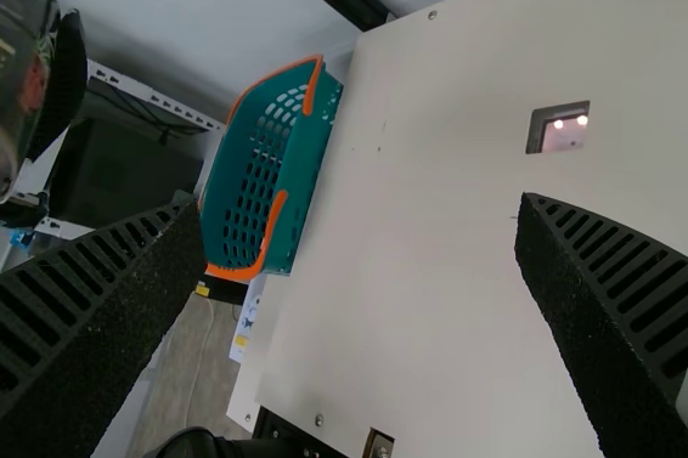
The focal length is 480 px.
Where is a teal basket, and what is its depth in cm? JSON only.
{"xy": [260, 186], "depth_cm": 93.9}
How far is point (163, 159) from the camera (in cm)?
127.4
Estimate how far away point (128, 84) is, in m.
1.148
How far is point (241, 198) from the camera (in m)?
0.924
